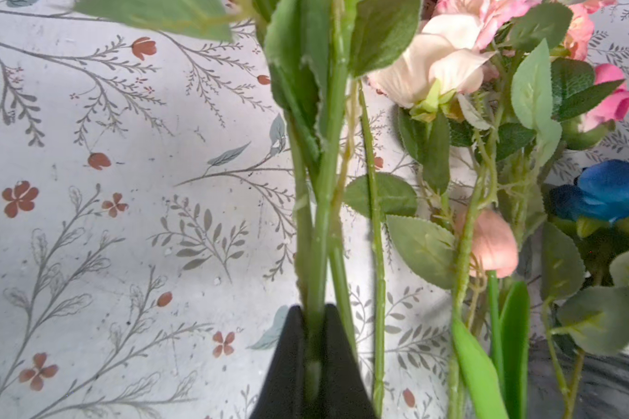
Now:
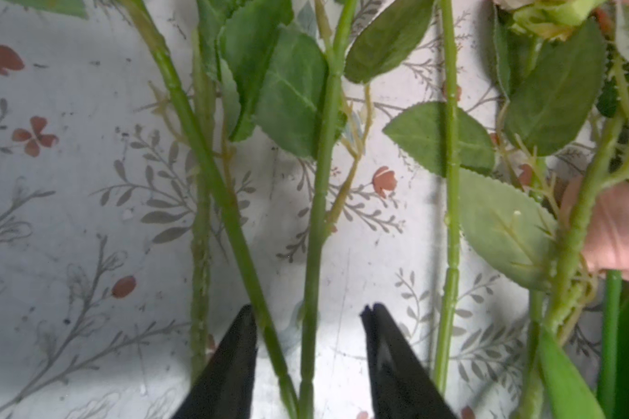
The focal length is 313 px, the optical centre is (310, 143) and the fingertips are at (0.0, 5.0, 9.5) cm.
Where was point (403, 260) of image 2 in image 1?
[350, 277]
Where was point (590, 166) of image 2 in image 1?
[471, 197]
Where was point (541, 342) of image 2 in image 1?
[454, 327]
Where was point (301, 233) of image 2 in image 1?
[279, 261]
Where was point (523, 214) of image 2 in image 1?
[430, 235]
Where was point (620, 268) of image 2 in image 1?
[495, 268]
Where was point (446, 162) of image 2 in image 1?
[372, 210]
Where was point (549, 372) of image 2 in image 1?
[460, 347]
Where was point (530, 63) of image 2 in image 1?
[426, 139]
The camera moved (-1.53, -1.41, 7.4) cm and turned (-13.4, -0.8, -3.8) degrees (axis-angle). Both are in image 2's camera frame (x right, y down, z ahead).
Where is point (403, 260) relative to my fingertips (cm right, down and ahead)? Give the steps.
Same point in image 1: (350, 277)
Lens distortion: small
With the camera's turn undone = (350, 277) rotated by (13.4, 0.8, 3.8) degrees = (346, 199)
Shift in y = 199 - 260 = -61 px
Pixels from centre = 199 - 143 = 56 px
Depth = (focal length * move down - pixels from centre * move ahead) / shift = (313 * (-1.41) - 56 * 7.4) / (-61) = (-441.33 - 414.4) / (-61) = -855.73 / (-61) = 14.0 cm
Right of the camera ≈ 4.1 cm
Down from the camera ≈ 4.9 cm
From the fingertips = (right, down, depth) - fingertips = (4.1, 4.9, 14.0) - (0.0, 5.0, 9.5) = (4.1, -0.1, 4.5) cm
Is that point where the fingertips would close? no
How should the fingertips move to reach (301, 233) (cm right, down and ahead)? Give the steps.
Same point in image 1: (279, 261)
Lens distortion: small, but non-square pixels can throw off triangulation
Depth by eye ≈ 12.4 cm
Right of the camera ≈ -0.4 cm
Down from the camera ≈ 3.4 cm
From the fingertips = (right, down, depth) - fingertips = (-0.4, 3.4, 12.4) - (0.0, 5.0, 9.5) = (-0.4, -1.6, 2.9) cm
Is that point where the fingertips would close? no
